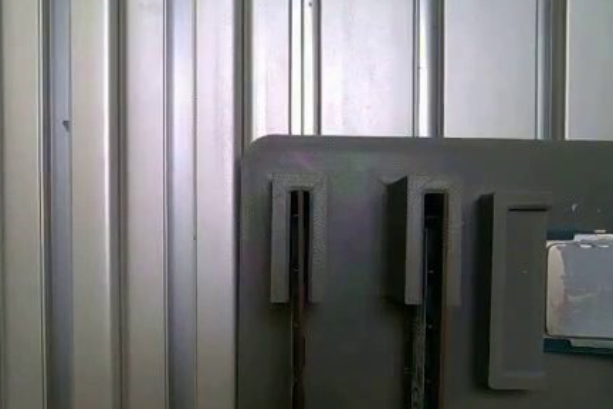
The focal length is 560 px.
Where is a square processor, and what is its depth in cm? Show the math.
Location: (608, 277)
Edge pixels: (606, 352), (609, 232)
Apparent span = √((609 − 606)² + (352 − 232)²) = 120 px
Real span ≈ 3.6 cm
Distance from the camera = focal length × real span / apparent span = 560 × 3.6 / 120 = 16.8 cm
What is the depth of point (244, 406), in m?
0.174
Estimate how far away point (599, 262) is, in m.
0.162
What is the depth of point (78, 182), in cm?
17.8
